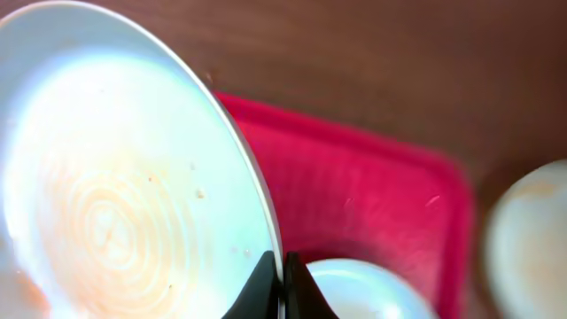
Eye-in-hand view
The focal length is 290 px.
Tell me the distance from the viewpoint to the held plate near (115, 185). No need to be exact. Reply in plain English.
Maybe 0.11 meters.
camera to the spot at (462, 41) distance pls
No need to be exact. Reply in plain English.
0.31 meters or so.
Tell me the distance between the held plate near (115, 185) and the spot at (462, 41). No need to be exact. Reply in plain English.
My estimate is 0.36 meters.
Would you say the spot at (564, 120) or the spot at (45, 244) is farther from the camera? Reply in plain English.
The spot at (564, 120), I'd say.
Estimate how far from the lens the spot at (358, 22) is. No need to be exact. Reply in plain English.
Roughly 0.30 meters.
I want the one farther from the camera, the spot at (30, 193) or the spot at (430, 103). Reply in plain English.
The spot at (430, 103) lies farther out.
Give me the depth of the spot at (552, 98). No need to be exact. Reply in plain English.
Looks like 0.31 meters.
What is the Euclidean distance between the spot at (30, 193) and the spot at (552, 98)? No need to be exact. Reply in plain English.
The distance is about 0.46 meters.
